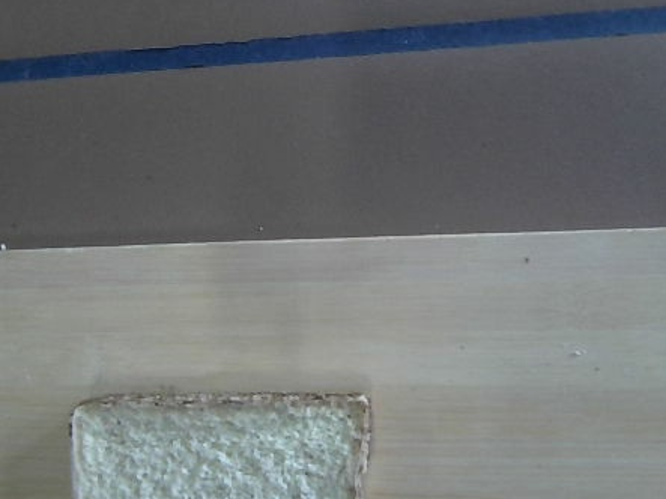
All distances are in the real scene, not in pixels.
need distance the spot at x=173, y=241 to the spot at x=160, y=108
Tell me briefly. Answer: About 5.7 cm.
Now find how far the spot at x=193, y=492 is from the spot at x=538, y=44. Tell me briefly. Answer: roughly 21.4 cm
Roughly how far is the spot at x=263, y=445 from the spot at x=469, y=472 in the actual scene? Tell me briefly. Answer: approx 7.5 cm
